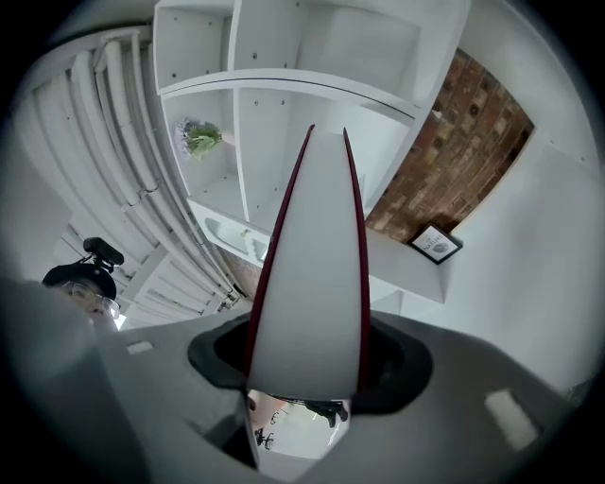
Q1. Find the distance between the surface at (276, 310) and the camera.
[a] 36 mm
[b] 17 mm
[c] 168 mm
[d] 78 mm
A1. d

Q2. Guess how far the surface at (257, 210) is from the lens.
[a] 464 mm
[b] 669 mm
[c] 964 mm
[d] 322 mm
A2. a

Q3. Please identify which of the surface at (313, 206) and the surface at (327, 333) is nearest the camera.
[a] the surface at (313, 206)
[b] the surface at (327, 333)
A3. b

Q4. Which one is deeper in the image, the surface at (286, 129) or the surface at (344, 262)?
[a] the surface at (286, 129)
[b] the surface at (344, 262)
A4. a

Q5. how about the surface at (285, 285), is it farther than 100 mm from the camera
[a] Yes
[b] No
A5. b

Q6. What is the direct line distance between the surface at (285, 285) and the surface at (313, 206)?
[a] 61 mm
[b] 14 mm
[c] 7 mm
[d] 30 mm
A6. a

